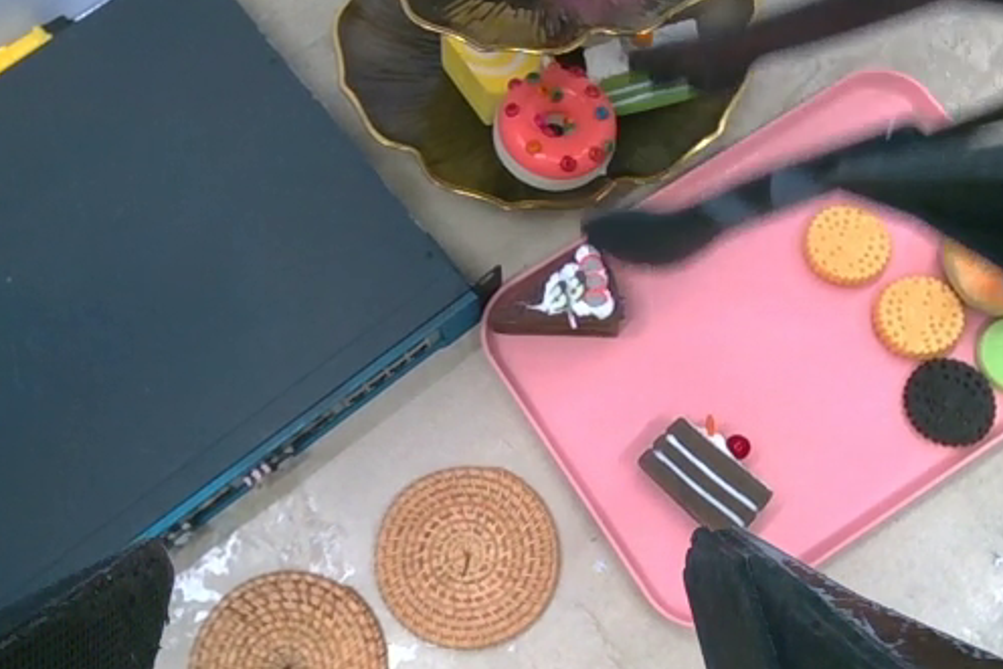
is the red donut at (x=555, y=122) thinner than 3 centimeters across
no
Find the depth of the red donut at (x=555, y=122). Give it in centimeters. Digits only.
47.3
